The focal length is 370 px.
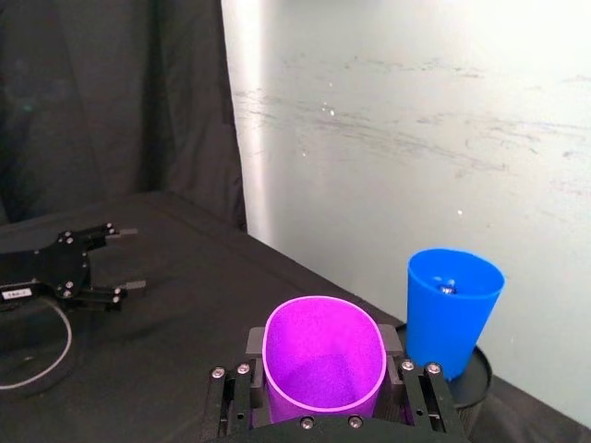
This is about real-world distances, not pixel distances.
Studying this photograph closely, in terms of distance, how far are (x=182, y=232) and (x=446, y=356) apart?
54.2cm

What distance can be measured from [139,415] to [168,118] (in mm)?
709

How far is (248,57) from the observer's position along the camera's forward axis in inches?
37.83

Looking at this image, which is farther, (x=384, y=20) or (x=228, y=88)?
(x=228, y=88)

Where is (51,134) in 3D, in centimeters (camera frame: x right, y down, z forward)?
(-49.4, -17.8, 73.0)

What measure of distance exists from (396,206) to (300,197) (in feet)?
0.971

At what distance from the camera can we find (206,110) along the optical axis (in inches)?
36.11

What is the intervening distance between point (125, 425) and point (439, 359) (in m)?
0.285

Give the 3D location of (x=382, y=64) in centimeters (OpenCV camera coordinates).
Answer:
(16.9, -30.4, 69.7)

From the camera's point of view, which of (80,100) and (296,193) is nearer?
(80,100)

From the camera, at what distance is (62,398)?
35.7 cm

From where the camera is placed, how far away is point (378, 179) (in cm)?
78.7

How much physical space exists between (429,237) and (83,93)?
30.00 inches

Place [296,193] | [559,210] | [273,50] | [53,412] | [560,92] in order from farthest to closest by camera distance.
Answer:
[296,193], [273,50], [559,210], [560,92], [53,412]

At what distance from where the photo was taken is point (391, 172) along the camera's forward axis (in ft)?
2.487

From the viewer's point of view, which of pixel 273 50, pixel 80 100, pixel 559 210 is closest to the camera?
pixel 559 210

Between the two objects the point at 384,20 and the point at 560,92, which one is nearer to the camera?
the point at 560,92

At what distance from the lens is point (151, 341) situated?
431mm

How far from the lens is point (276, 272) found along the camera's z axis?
1.854ft

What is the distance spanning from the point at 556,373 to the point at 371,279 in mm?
396

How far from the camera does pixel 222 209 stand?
1.018m

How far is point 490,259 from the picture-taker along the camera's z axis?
0.660 m

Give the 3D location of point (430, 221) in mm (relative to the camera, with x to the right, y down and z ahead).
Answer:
(271, -2, 725)
